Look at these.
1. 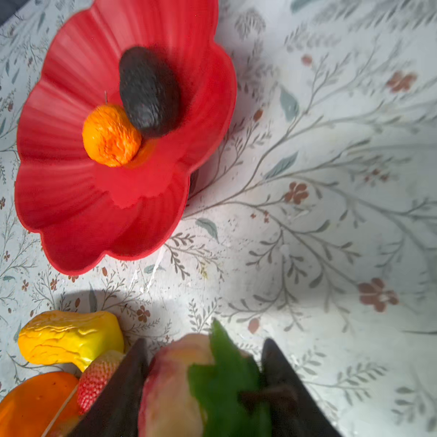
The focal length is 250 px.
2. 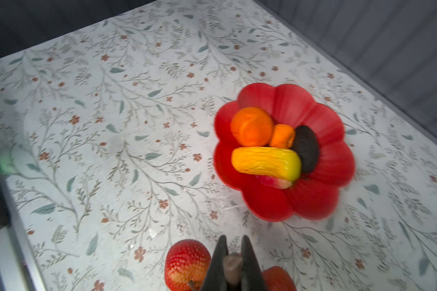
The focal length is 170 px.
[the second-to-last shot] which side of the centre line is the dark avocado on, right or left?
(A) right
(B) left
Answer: (B)
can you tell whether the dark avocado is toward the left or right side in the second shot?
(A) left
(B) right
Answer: (B)
